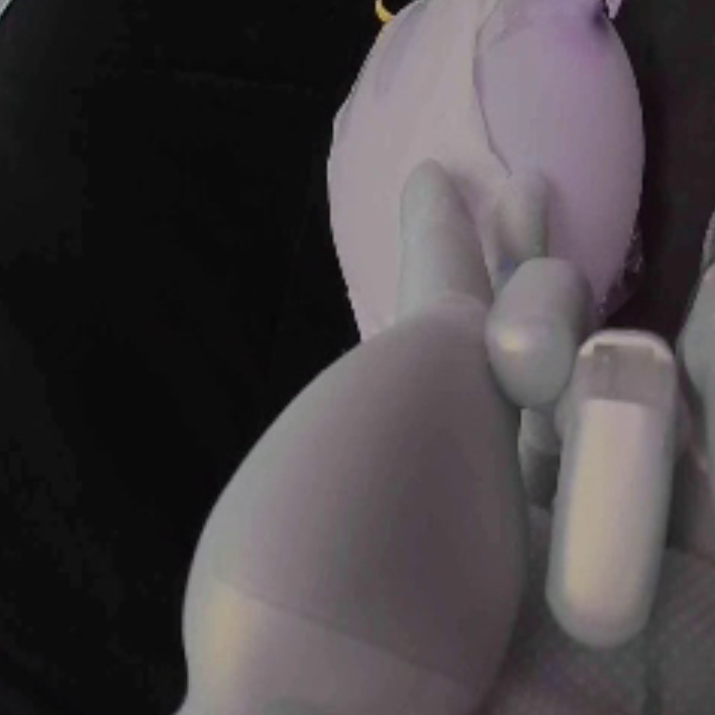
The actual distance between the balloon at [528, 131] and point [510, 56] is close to 2.2 centimeters.
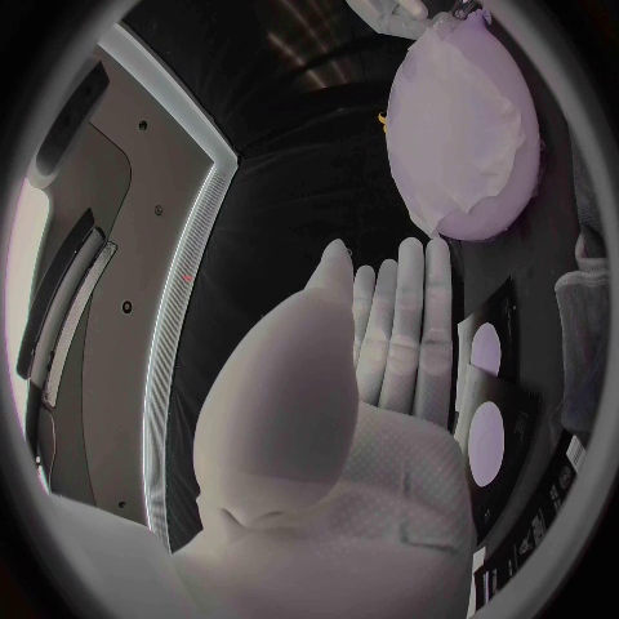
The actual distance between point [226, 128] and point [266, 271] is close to 117.6 centimeters.
